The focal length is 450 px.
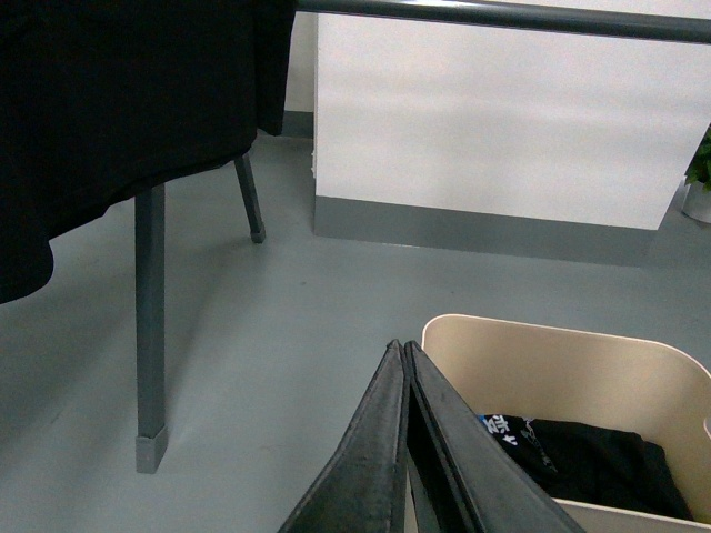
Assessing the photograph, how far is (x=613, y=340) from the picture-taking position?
23.38 inches

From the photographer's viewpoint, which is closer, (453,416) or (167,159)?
(453,416)

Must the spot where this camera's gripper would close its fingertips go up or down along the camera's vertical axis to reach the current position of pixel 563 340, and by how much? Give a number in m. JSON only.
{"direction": "down", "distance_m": 0.075}

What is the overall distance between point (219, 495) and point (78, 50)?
0.561 metres

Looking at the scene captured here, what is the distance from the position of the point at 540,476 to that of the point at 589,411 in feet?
0.443

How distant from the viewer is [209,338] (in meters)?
0.888

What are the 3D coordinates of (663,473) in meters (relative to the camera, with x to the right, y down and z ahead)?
(0.409, 0.265, 0.581)

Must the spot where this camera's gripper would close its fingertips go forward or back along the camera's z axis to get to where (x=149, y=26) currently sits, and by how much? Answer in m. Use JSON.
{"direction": "forward", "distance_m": 0.275}

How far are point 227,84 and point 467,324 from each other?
427 mm

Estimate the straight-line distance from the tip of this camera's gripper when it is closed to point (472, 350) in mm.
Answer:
572

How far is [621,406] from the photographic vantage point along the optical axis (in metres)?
0.646

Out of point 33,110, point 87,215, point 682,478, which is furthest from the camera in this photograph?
point 682,478

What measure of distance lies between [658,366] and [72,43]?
743 millimetres

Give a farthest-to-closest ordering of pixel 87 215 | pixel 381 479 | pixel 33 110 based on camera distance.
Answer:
pixel 87 215 > pixel 33 110 > pixel 381 479

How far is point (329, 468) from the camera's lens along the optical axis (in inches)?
2.48

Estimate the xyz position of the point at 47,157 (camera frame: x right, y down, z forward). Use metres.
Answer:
(-0.233, -0.088, 0.333)

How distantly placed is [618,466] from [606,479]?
2.5cm

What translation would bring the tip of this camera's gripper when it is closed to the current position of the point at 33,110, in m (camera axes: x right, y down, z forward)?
(-0.240, -0.135, 0.213)

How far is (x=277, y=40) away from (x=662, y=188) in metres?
1.078

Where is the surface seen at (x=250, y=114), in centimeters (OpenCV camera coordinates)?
(-11.9, -18.0, 50.4)

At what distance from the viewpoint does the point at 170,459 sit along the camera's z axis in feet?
2.171

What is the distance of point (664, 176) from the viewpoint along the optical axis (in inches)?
43.41

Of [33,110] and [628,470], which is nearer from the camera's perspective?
[33,110]

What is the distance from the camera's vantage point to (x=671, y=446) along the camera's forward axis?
0.594 meters

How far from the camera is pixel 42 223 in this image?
343 mm

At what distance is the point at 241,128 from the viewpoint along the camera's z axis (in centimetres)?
49.1
